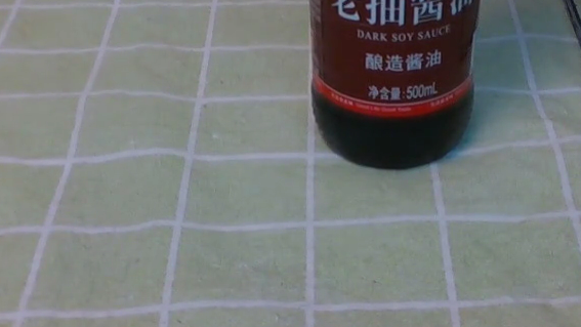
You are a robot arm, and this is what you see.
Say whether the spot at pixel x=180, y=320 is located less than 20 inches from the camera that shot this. Yes
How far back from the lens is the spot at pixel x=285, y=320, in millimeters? Roughly 300 millimeters
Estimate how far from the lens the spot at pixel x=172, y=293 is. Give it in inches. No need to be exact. Roughly 12 inches
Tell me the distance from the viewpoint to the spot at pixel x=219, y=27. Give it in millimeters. Roughly 439 millimeters
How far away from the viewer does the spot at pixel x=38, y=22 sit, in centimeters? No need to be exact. Roughly 45 centimeters
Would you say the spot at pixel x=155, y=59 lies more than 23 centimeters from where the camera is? Yes
